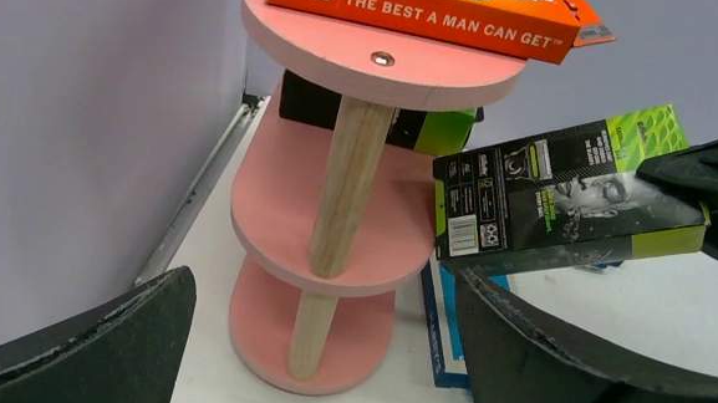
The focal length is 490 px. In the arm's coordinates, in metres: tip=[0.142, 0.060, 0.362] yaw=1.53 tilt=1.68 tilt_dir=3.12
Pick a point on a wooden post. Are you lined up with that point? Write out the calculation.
Wooden post: at (363, 122)
Going straight down, the gripper lands: below the picture
Gap right in the picture ≈ 0.018 m
Gap up in the picture ≈ 0.126 m
Picture right, in the arm's axes = (cos(yaw), sin(yaw)) = (cos(1.53), sin(1.53)) = (0.041, 0.999)
Picture up, in the arm's axes = (-sin(yaw), cos(yaw)) = (-0.999, 0.041)
Move = gap right × picture right + gap up × picture up = 0.018 × (0.041, 0.999) + 0.126 × (-0.999, 0.041) = (-0.125, 0.023) m
Target = tip + move = (0.142, 0.060) + (-0.125, 0.023) = (0.017, 0.083) m
Distance to move = √((-0.125)² + 0.023²) = 0.127 m
Lined up (within 0.02 m)? 0.127 ≥ 0.02, so no
